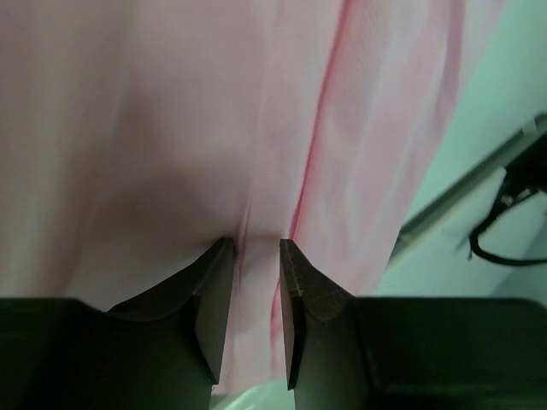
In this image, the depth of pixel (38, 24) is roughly 7.5 cm.
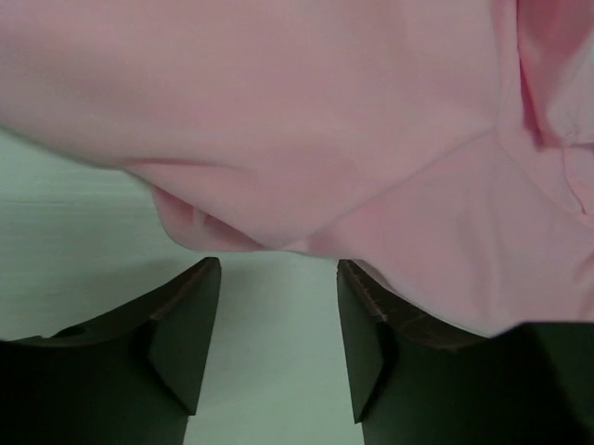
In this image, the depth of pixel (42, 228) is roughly 15.6 cm.
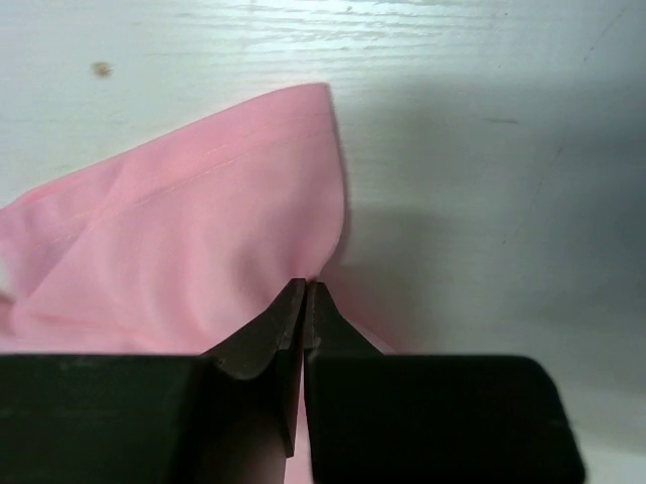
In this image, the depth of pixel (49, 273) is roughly 17.2 cm.
